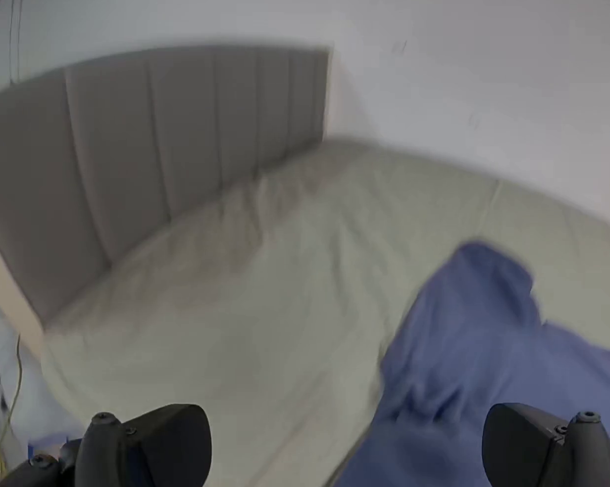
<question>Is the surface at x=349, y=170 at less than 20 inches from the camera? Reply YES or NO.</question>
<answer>NO</answer>
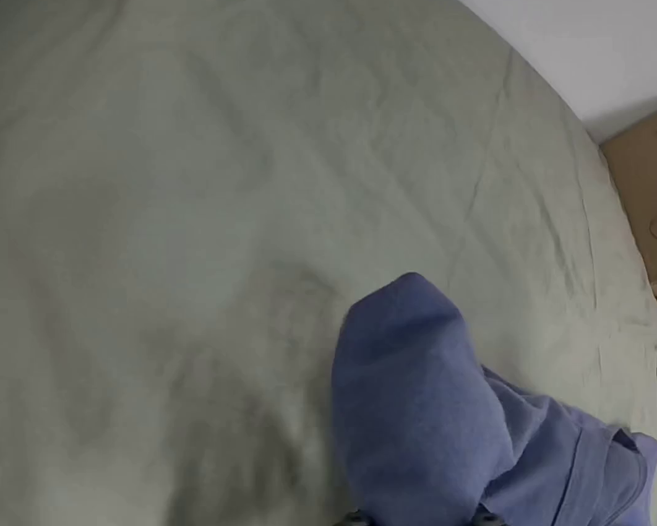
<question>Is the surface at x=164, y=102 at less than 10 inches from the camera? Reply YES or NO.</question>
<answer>YES</answer>
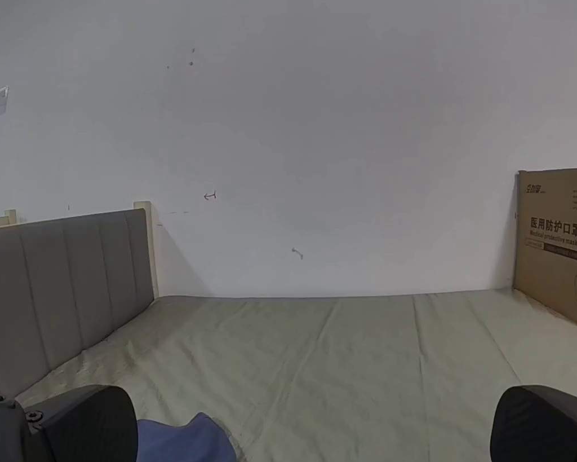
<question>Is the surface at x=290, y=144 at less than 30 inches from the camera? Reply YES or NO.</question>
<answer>NO</answer>
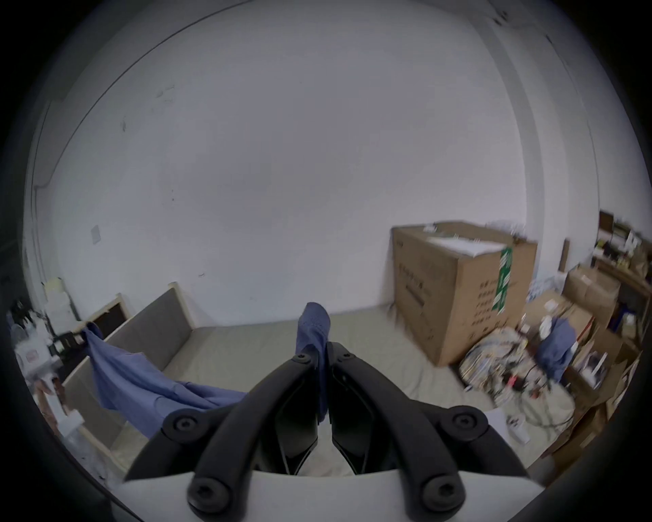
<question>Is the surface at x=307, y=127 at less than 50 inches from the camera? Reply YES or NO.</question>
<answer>YES</answer>
